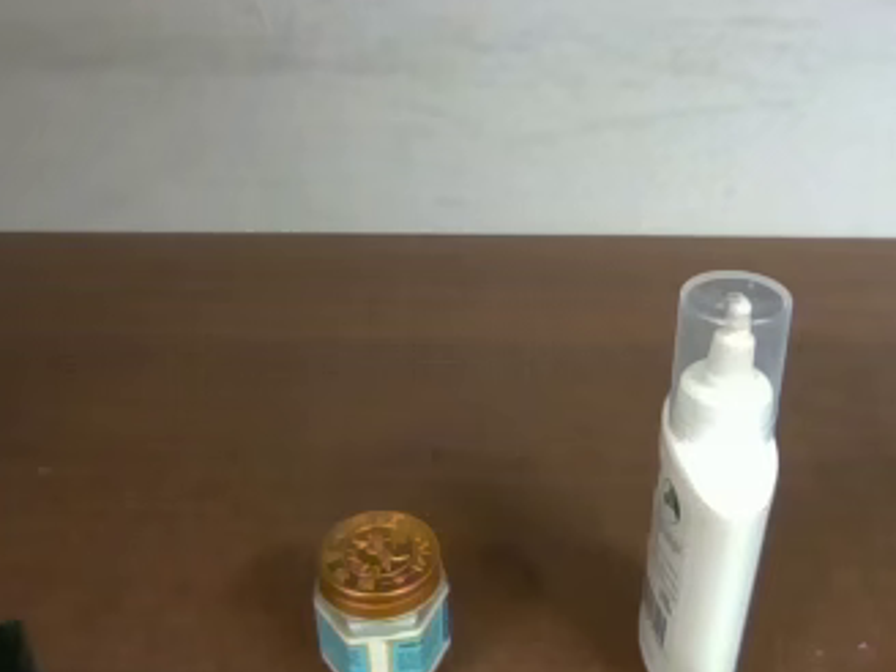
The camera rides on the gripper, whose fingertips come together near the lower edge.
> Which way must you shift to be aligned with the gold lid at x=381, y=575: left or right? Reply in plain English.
That's left.
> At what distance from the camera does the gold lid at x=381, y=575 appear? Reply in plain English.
27 cm.
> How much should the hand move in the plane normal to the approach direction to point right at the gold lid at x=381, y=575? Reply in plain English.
Move 3 cm left and 11 cm down.
